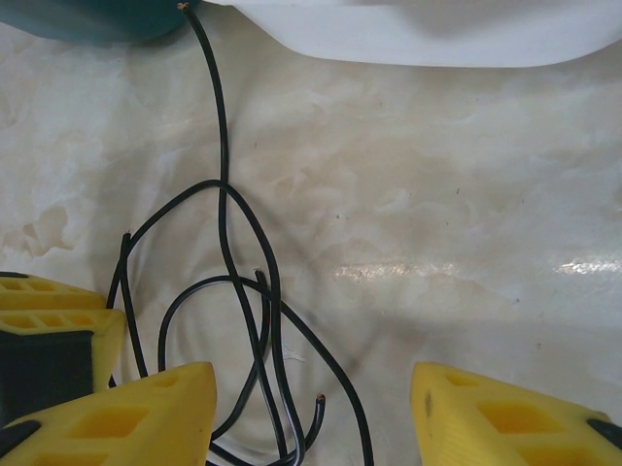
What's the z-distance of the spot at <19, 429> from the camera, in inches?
About 2.4 in from the camera.
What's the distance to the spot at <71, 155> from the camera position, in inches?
Close to 8.3 in.
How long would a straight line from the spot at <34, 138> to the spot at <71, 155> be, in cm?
3.6 cm or so.
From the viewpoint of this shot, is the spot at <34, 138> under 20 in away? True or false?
True.
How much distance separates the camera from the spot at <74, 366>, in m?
The depth is 0.143 m.
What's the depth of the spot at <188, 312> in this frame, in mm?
The depth is 175 mm.
